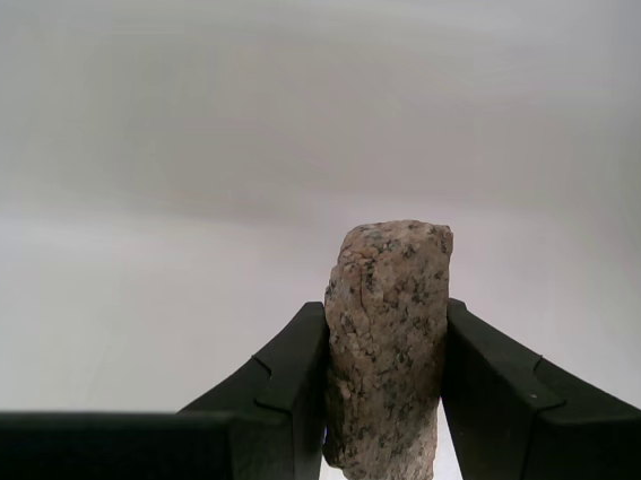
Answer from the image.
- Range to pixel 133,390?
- 16.3 cm
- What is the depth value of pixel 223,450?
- 3.5 cm
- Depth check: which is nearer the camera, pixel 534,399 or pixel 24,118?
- pixel 534,399
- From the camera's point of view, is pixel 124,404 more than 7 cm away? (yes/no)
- yes
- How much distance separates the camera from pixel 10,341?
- 16.2 cm
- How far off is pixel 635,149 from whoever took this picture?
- 19.6 cm
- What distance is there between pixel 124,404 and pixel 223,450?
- 14.7 cm
